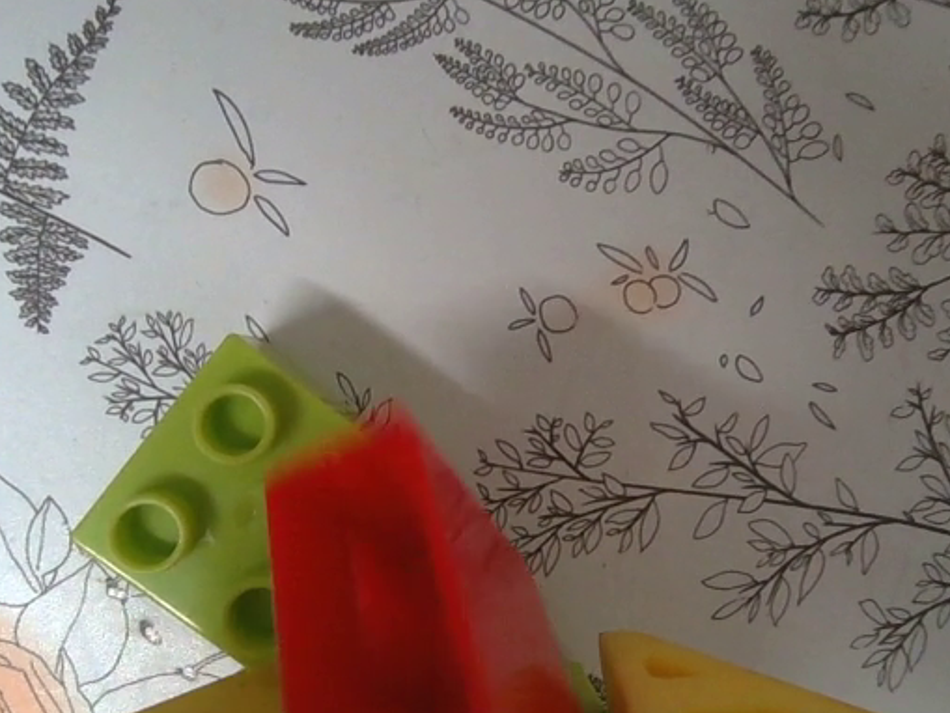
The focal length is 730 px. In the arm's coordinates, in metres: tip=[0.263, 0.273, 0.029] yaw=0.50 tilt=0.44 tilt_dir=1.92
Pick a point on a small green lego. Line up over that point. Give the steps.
Small green lego: pixel (176, 525)
Where the gripper would land: (479, 670)
Error right in the picture ≈ -0.036 m
Error up in the picture ≈ 0.021 m
Picture right, in the arm's axes = (cos(yaw), sin(yaw)) = (cos(0.50), sin(0.50)) = (0.878, 0.479)
Picture up, in the arm's axes = (-sin(yaw), cos(yaw)) = (-0.479, 0.878)
Move = error right × picture right + error up × picture up = -0.036 × (0.878, 0.479) + 0.021 × (-0.479, 0.878) = (-0.042, 0.001) m
Target = tip + move = (0.263, 0.273) + (-0.042, 0.001) = (0.221, 0.274) m
Length of the move = √((-0.042)² + 0.001²) = 0.042 m
Already lined up (within 0.02 m)? 0.042 ≥ 0.02, so no
